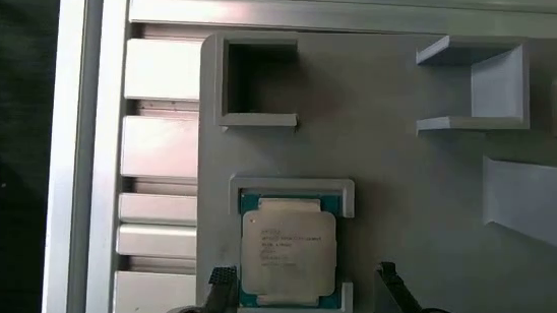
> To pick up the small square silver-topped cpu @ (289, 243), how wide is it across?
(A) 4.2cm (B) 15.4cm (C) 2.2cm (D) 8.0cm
(A)
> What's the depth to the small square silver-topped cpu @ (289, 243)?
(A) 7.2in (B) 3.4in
(A)
